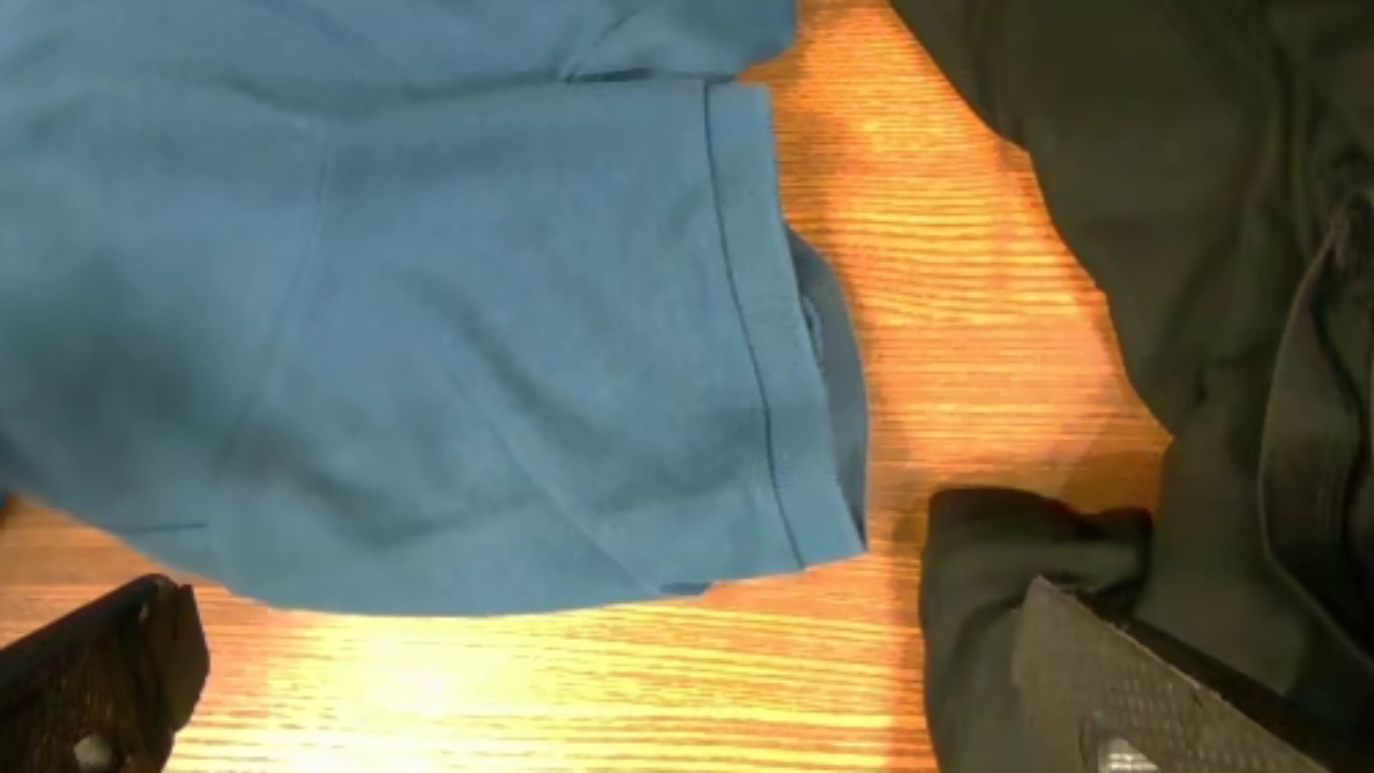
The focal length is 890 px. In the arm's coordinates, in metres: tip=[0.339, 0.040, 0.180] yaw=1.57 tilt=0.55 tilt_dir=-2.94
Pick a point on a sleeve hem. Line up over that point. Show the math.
Sleeve hem: at (782, 356)
Spot straight below the gripper: (680, 475)
Error right in the image ≈ 0.029 m
Error up in the image ≈ 0.035 m
Image right, in the arm's axes = (cos(yaw), sin(yaw)) = (cos(1.57), sin(1.57)) = (0.001, 1.000)
Image up, in the arm's axes = (-sin(yaw), cos(yaw)) = (-1.000, 0.001)
Move = error right × image right + error up × image up = 0.029 × (0.001, 1.000) + 0.035 × (-1.000, 0.001) = (-0.035, 0.029) m
Goal = tip + move = (0.339, 0.040) + (-0.035, 0.029) = (0.304, 0.069) m
Distance to move = √((-0.035)² + 0.029²) = 0.045 m
Lined up before the move (within 0.02 m)? 0.045 ≥ 0.02, so no
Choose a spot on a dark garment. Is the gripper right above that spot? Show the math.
Dark garment: at (1222, 165)
Spot straight below the gripper: (680, 475)
Error right in the image ≈ 0.151 m
Error up in the image ≈ 0.087 m
Image right, in the arm's axes = (cos(yaw), sin(yaw)) = (cos(1.57), sin(1.57)) = (0.001, 1.000)
Image up, in the arm's axes = (-sin(yaw), cos(yaw)) = (-1.000, 0.001)
Move = error right × image right + error up × image up = 0.151 × (0.001, 1.000) + 0.087 × (-1.000, 0.001) = (-0.087, 0.151) m
Goal = tip + move = (0.339, 0.040) + (-0.087, 0.151) = (0.252, 0.191) m
Distance to move = √((-0.087)² + 0.151²) = 0.174 m
Lined up (within 0.02 m)? 0.174 ≥ 0.02, so no
